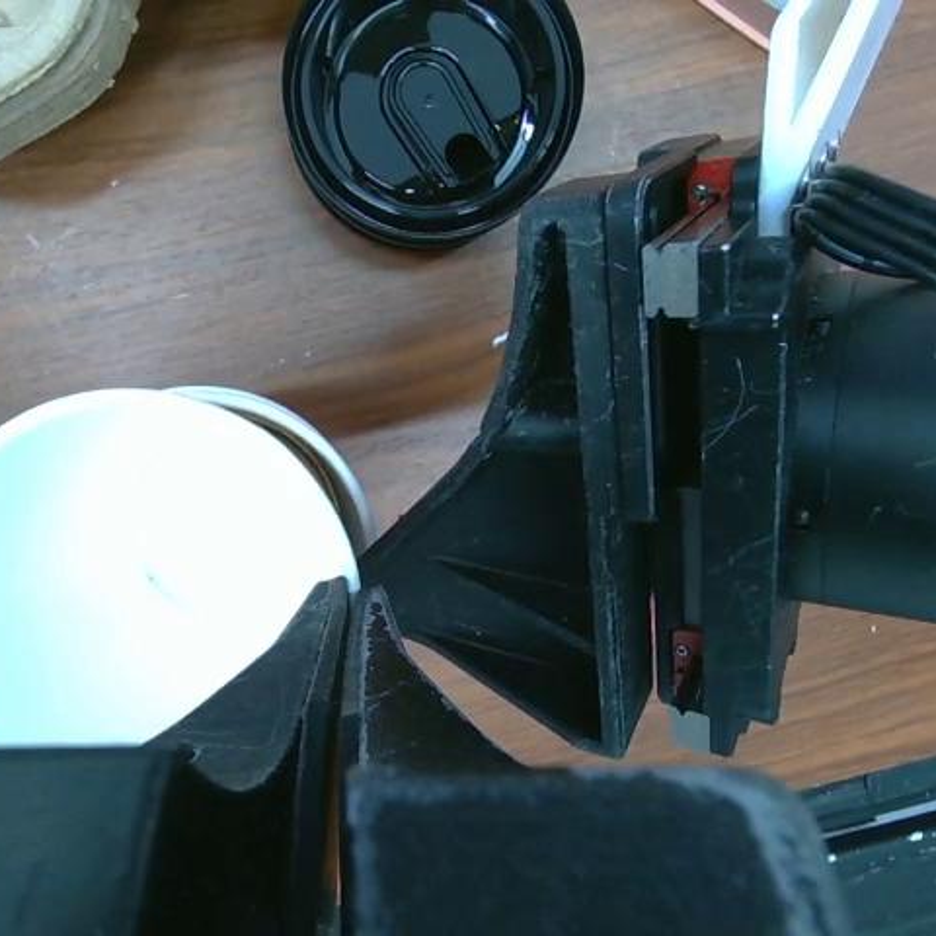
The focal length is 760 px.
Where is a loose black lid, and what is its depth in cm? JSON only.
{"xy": [429, 108], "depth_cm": 24.4}
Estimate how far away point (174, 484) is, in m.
0.166
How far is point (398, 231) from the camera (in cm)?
24.1
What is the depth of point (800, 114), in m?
0.095
